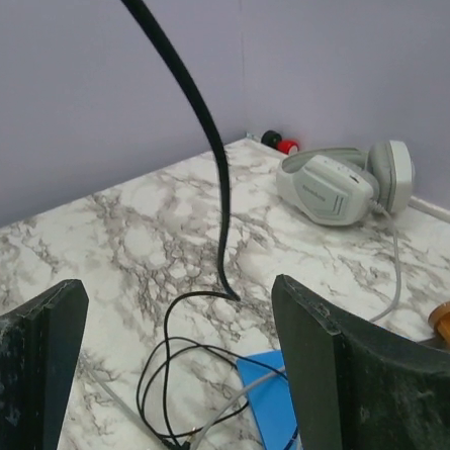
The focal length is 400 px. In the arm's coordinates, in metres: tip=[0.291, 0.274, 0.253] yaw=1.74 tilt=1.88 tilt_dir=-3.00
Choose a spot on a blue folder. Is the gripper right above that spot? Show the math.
Blue folder: pixel (271, 403)
Spot straight below the gripper: below the picture
Gap right in the picture ≈ 0.057 m
Gap up in the picture ≈ 0.098 m
Picture right, in the arm's axes = (cos(yaw), sin(yaw)) = (cos(1.74), sin(1.74)) = (-0.168, 0.986)
Picture up, in the arm's axes = (-sin(yaw), cos(yaw)) = (-0.986, -0.168)
Move = gap right × picture right + gap up × picture up = 0.057 × (-0.168, 0.986) + 0.098 × (-0.986, -0.168) = (-0.106, 0.040) m
New position = tip + move = (0.291, 0.274) + (-0.106, 0.040) = (0.185, 0.314) m
Distance to move = √((-0.106)² + 0.040²) = 0.113 m
Lined up (within 0.02 m)? 0.113 ≥ 0.02, so no
